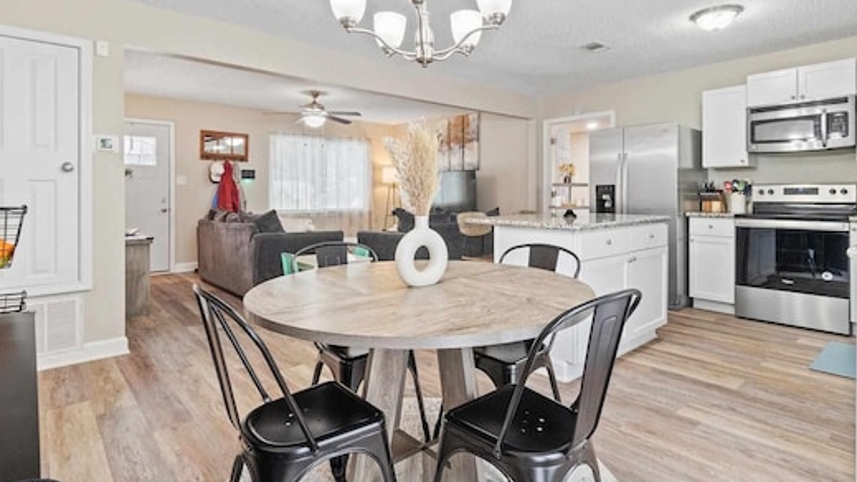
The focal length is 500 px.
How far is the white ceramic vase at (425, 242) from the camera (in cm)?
176.0
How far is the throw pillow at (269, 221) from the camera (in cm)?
500.4
